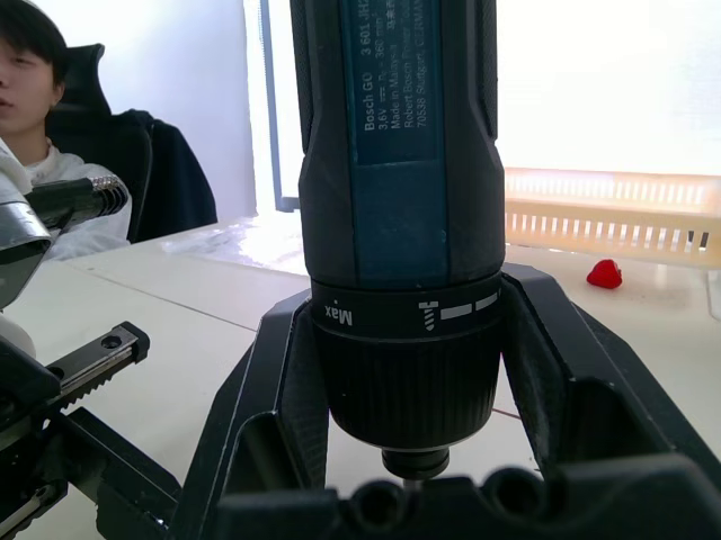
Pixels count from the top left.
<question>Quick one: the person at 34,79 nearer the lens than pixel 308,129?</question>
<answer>No.</answer>
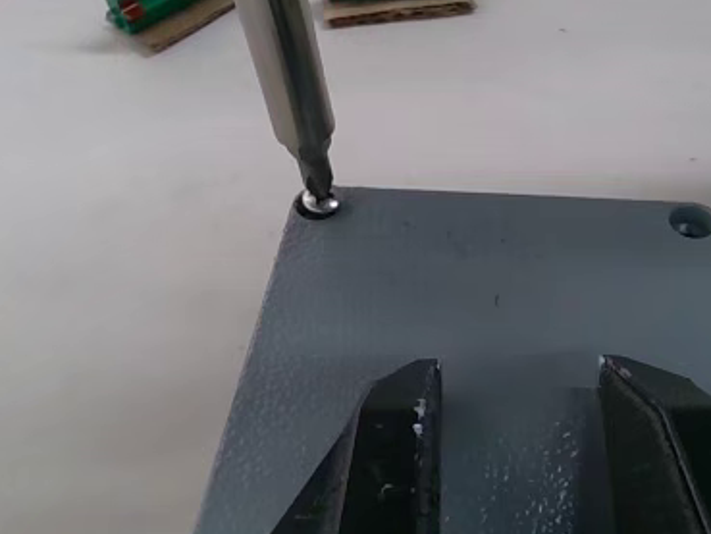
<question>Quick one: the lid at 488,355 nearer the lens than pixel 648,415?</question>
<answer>No.</answer>
